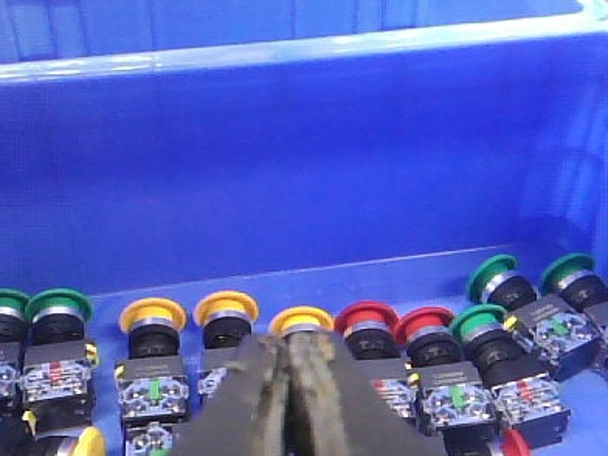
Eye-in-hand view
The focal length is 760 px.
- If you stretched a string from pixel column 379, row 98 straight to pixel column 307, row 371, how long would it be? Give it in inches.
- 13.5 inches.
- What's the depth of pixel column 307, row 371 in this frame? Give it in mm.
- 106 millimetres.
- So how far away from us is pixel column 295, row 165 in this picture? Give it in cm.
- 45.1 centimetres.
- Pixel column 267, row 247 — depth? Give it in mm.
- 486 millimetres.
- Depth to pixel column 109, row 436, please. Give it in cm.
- 39.9 centimetres.
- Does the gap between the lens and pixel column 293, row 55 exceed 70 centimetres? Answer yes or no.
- No.
